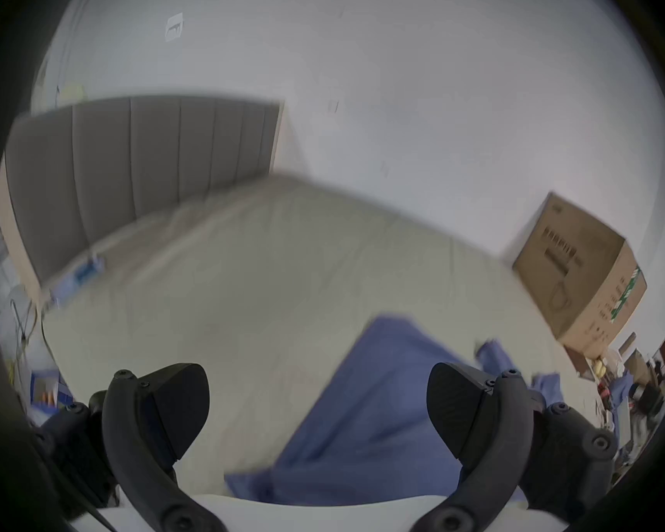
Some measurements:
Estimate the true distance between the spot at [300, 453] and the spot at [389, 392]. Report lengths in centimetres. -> 17.3 cm
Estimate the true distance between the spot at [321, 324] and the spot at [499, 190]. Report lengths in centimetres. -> 111.5 cm
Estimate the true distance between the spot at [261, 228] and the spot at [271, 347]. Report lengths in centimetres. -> 42.6 cm
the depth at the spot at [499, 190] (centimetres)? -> 87.6 cm
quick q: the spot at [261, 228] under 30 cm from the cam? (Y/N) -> N
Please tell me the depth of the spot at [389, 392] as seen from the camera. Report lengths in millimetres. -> 320 mm
